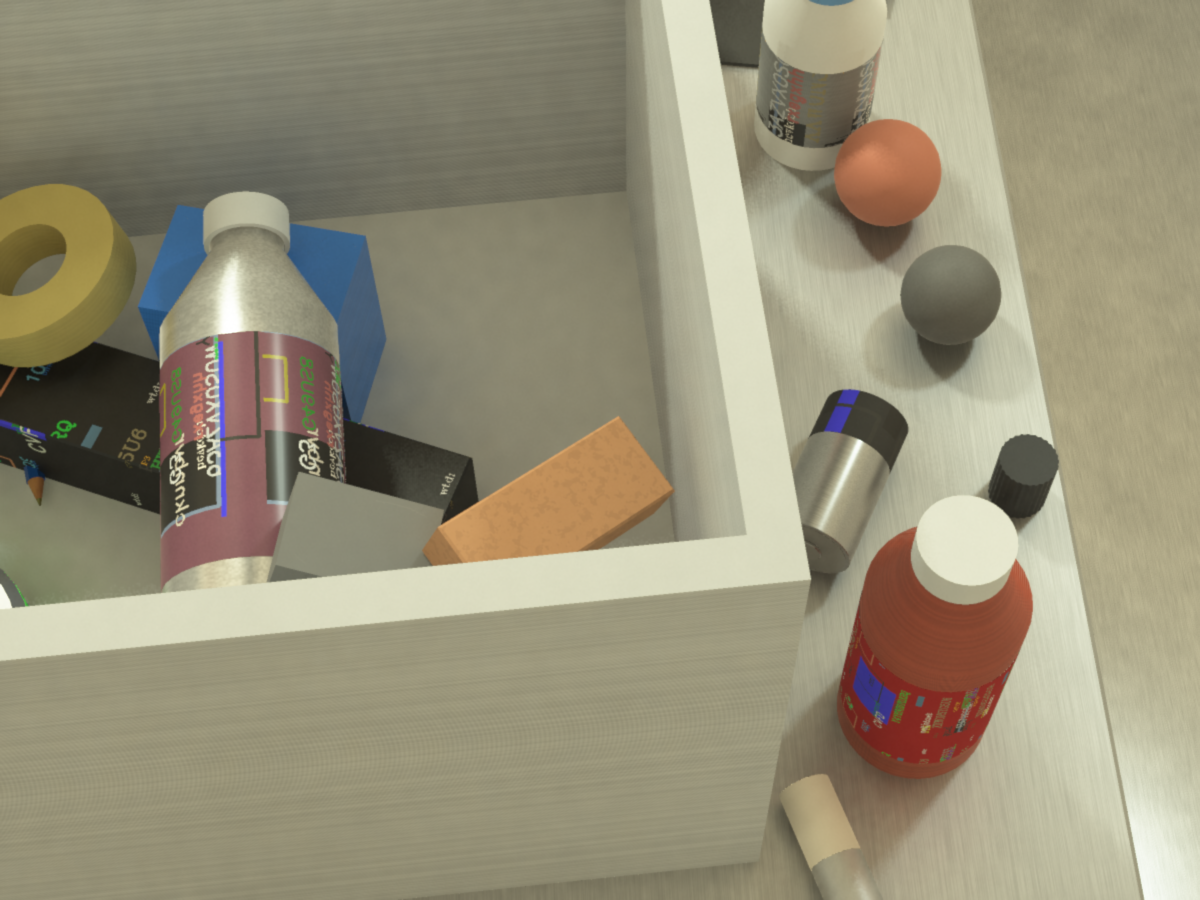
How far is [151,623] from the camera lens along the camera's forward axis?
464 millimetres

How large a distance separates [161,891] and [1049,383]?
128.0 cm

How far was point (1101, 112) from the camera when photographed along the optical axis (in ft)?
6.276

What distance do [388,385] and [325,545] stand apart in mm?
189

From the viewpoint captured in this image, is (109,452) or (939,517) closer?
(939,517)

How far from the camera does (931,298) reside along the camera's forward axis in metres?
0.733

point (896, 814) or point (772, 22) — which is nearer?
point (896, 814)

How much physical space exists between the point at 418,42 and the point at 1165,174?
1.325 m

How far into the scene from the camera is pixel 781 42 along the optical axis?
74.8 centimetres

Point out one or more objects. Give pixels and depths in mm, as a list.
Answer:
- ball (950, 294): 730 mm

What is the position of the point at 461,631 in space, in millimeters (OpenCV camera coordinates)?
(-34, 44, 472)

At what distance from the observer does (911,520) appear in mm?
722

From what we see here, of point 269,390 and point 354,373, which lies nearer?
point 269,390

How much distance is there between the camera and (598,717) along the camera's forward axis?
530 millimetres

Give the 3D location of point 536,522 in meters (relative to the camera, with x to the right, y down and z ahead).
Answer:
(-0.019, 0.021, 0.571)

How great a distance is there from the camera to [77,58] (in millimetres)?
695

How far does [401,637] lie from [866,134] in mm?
371

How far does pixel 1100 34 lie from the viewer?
1963mm
